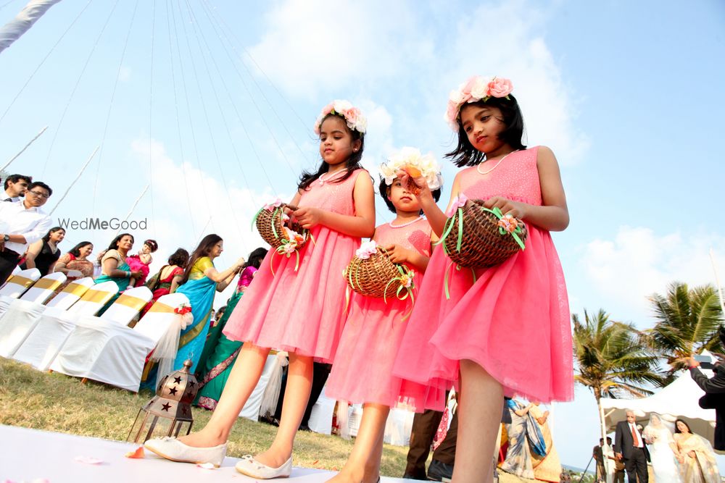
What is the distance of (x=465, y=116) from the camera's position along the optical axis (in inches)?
93.7

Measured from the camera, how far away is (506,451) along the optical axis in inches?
431

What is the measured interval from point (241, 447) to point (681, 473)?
9.83 meters

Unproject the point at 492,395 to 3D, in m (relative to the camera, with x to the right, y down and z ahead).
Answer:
(0.46, 0.54, 1.67)

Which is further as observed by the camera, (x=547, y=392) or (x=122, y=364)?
(x=122, y=364)

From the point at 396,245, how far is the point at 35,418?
2.99 metres

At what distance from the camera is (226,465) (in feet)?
7.48

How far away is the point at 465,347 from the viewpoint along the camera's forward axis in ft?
5.45

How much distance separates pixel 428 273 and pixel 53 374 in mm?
5248

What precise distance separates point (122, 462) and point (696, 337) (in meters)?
24.7

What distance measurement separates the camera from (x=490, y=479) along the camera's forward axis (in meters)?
1.69

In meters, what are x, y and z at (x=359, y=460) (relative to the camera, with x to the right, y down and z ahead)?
(-0.01, 0.98, 2.12)

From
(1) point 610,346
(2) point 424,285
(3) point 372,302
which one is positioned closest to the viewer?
(2) point 424,285

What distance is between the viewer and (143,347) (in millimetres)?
5762

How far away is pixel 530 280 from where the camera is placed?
183 centimetres

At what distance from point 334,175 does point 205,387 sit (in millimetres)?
5210

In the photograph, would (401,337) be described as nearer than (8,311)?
Yes

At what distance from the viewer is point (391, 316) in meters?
2.54

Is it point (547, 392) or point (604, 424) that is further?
point (604, 424)

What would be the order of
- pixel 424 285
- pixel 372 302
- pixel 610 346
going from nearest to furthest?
pixel 424 285
pixel 372 302
pixel 610 346

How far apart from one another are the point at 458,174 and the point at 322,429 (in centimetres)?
712

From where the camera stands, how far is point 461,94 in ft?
7.72

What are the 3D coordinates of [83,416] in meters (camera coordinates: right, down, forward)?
(-2.26, 1.42, 3.83)
